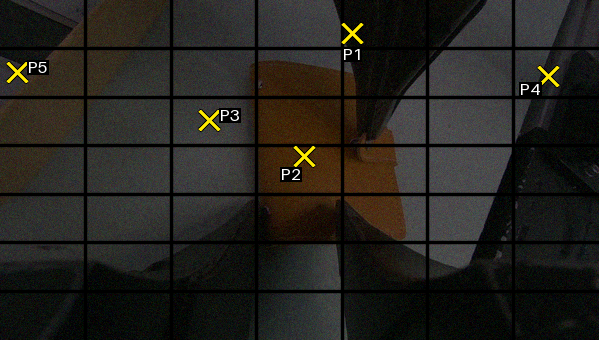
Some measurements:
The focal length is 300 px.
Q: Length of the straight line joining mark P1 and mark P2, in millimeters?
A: The Euclidean distance from mark P1 to mark P2 measures 70 millimetres.
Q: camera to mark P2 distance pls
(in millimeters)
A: In camera coordinates, mark P2 has a depth of 160 millimetres.
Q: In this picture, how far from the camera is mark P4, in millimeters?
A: In this image, the depth of mark P4 is roughly 314 millimetres.
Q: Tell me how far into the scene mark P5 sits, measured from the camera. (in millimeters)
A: By my estimate, mark P5 is 127 millimetres from the camera.
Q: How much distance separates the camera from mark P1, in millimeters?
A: The distance from the camera to mark P1 is 106 millimetres.
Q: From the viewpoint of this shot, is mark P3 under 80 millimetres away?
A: no
